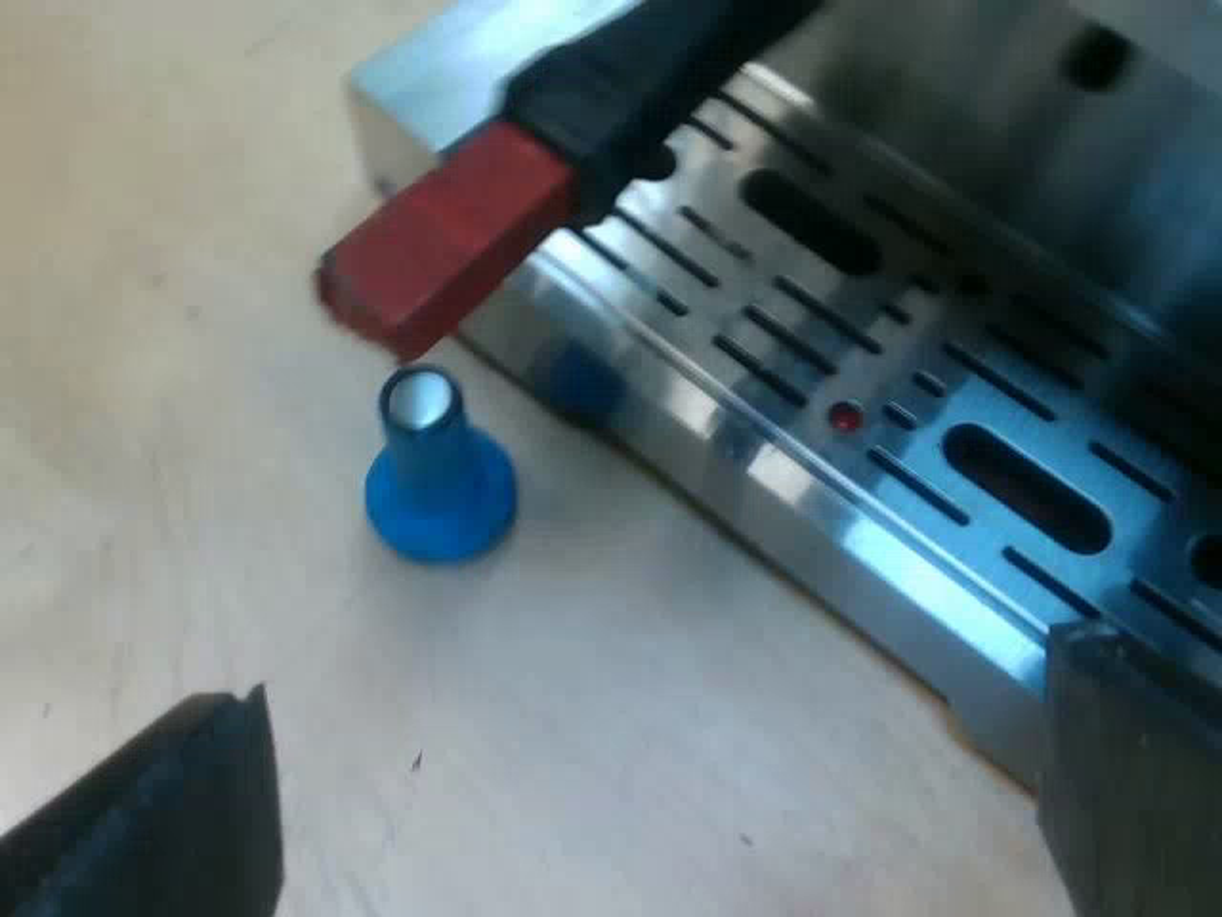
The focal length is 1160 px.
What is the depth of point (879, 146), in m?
0.402
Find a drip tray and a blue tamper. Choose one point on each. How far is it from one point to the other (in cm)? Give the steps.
Drip tray: pixel (919, 415), depth ≈ 35.7 cm
Blue tamper: pixel (440, 486), depth ≈ 36.5 cm
Difference in the image plane ≈ 14.9 cm
Depth difference = 36.5 - 35.7 = 0.8 cm
Distance = sqrt(difference in the image plane^2 + depth difference^2) = sqrt(14.9^2 + 0.8^2) = 14.9 cm
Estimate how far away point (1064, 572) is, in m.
0.335
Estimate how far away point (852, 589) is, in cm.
35.0
